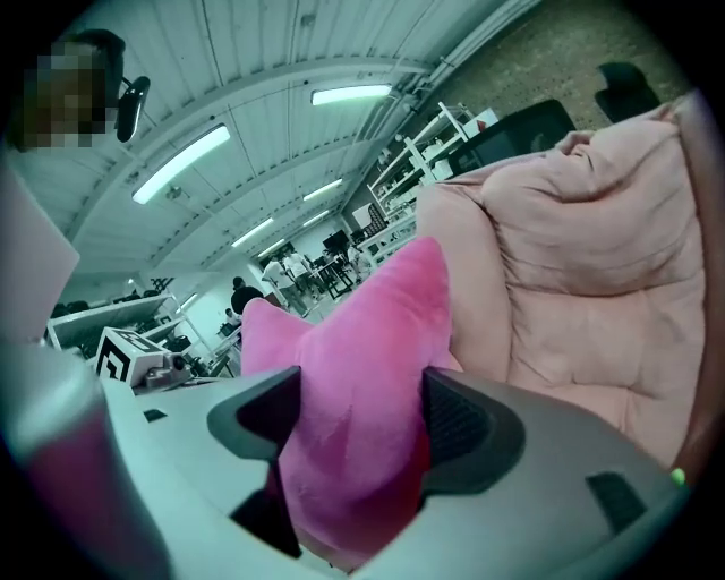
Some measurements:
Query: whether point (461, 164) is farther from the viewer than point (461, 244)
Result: yes
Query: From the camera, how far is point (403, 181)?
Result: about 3290 mm
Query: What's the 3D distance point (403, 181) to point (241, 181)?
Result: about 3164 mm
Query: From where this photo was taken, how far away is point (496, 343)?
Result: about 225 mm
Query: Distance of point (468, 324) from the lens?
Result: about 235 mm
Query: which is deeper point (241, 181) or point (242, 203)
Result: point (242, 203)
